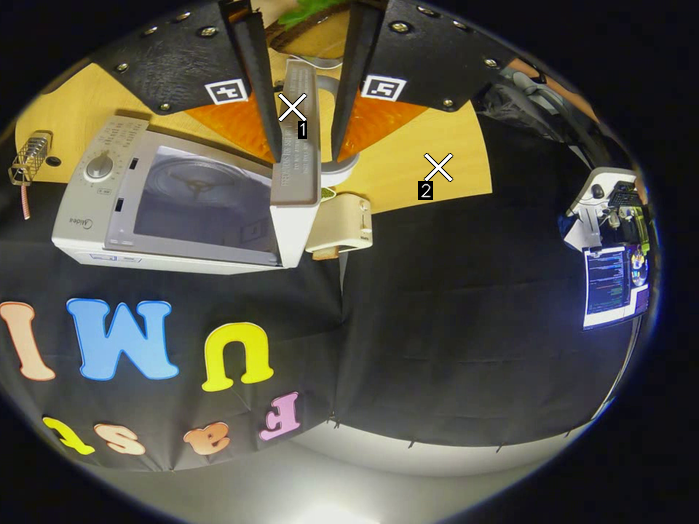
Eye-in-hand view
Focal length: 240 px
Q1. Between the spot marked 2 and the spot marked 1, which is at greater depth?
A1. spot marked 2

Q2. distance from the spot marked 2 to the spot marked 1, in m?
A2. 0.464

